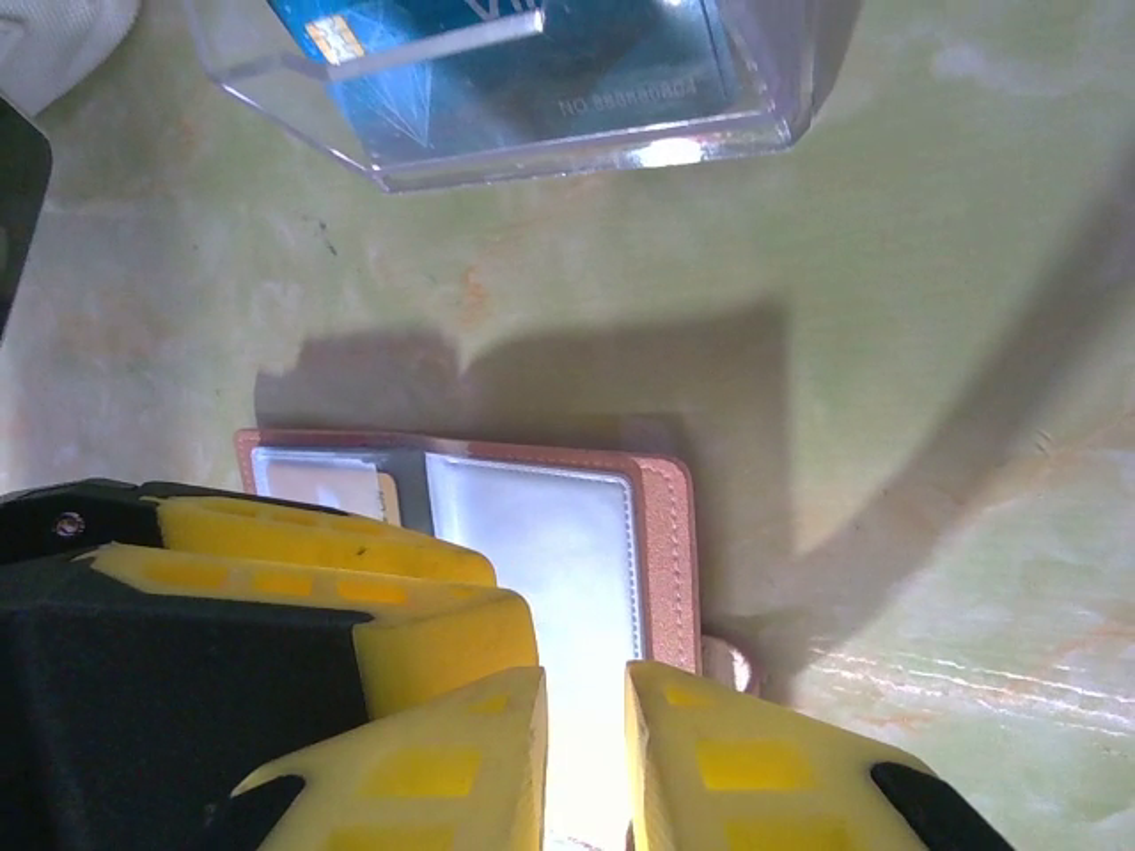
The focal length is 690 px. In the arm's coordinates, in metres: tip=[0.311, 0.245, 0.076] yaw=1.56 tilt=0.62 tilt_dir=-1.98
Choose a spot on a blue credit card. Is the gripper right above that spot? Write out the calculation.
Blue credit card: at (609, 66)
Spot straight below the gripper: (748, 546)
Gap right in the picture ≈ -0.020 m
Gap up in the picture ≈ 0.091 m
Picture right, in the arm's axes = (cos(yaw), sin(yaw)) = (cos(1.56), sin(1.56)) = (0.011, 1.000)
Picture up, in the arm's axes = (-sin(yaw), cos(yaw)) = (-1.000, 0.011)
Move = gap right × picture right + gap up × picture up = -0.020 × (0.011, 1.000) + 0.091 × (-1.000, 0.011) = (-0.091, -0.019) m
New position = tip + move = (0.311, 0.245) + (-0.091, -0.019) = (0.220, 0.226) m
Distance to move = √((-0.091)² + (-0.019)²) = 0.093 m
Lined up (within 0.02 m)? 0.093 ≥ 0.02, so no
